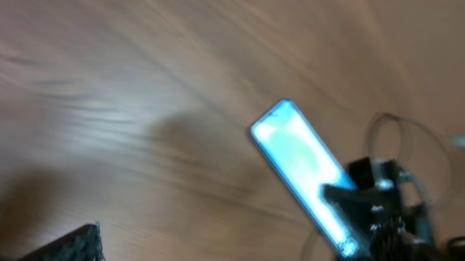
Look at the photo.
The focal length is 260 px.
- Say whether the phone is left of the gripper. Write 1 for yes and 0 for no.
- 0
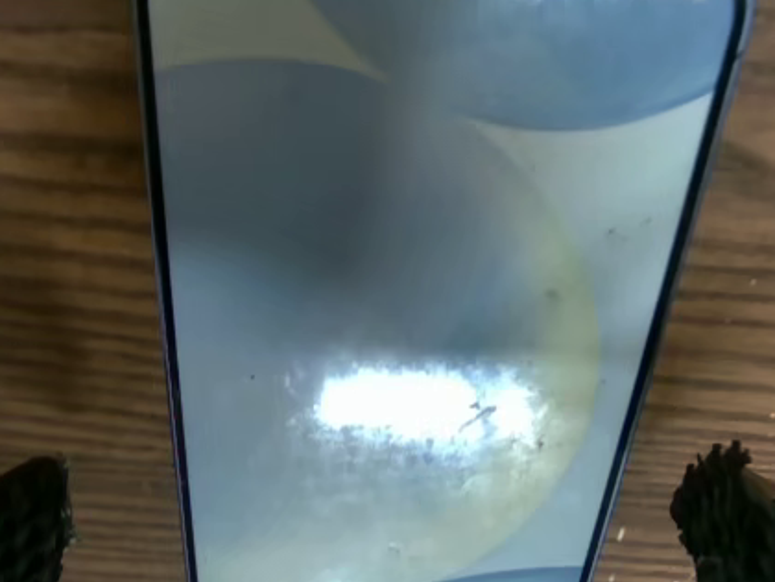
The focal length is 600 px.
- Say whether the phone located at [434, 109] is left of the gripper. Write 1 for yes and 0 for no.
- 0
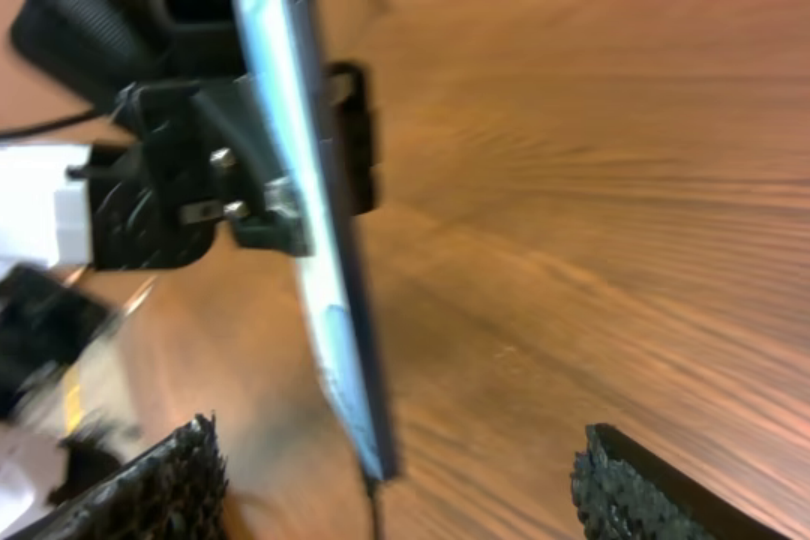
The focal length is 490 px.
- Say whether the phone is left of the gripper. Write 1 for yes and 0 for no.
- 1
